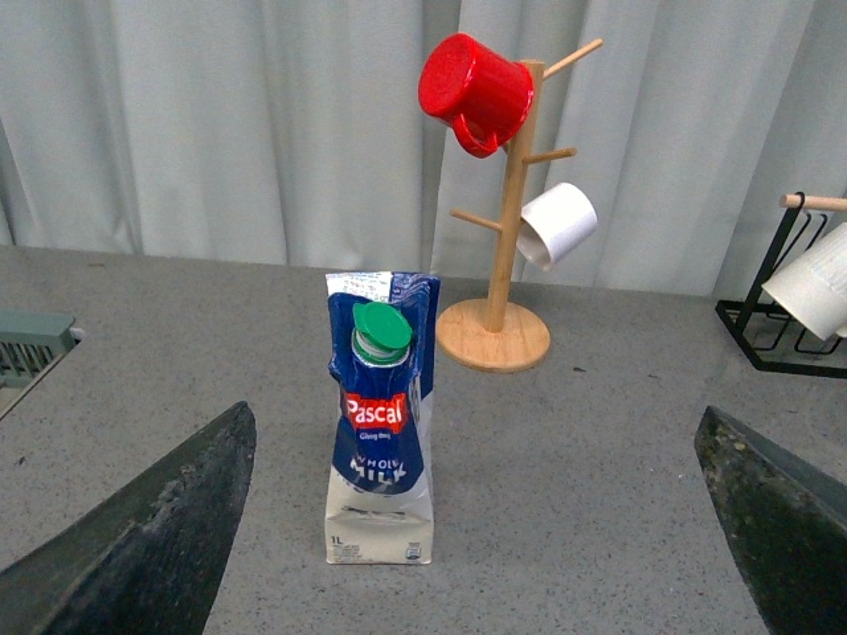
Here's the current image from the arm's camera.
planar TCP move to the cup located at (478, 91): right 3 cm; up 2 cm
remaining stroke from the jaw tips to the cup located at (478, 91): 36 cm
